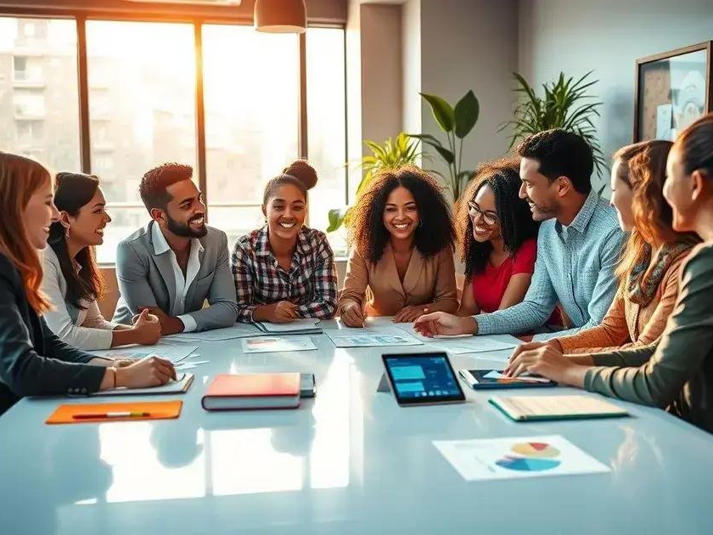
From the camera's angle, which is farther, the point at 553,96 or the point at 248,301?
the point at 553,96

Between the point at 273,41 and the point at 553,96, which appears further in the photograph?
the point at 273,41

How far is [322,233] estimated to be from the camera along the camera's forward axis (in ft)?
11.5

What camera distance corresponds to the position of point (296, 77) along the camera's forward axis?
21.0 ft

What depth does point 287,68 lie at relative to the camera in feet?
21.0

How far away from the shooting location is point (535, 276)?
3.00 metres

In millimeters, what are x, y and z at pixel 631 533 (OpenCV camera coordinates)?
(381, 369, 1118)

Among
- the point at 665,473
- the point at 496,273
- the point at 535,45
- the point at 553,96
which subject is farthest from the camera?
the point at 535,45

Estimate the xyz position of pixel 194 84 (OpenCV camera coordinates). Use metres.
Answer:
(-1.23, -1.40, 6.19)

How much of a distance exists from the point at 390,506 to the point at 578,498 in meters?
0.29

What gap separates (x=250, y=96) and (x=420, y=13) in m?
1.56

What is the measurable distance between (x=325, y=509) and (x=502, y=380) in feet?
2.89

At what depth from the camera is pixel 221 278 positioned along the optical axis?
318cm

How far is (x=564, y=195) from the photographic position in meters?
2.94

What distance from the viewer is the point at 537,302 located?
2.94m

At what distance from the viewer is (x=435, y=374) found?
1903 millimetres

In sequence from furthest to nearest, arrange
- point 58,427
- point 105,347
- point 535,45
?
point 535,45
point 105,347
point 58,427

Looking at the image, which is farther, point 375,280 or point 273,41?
point 273,41

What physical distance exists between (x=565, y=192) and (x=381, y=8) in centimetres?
354

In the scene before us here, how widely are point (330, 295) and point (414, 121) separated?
2854 mm

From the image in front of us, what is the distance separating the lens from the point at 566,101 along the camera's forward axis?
14.6ft

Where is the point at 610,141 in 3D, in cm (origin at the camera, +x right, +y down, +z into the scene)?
(141, -70, 448)

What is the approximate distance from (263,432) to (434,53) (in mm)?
4489
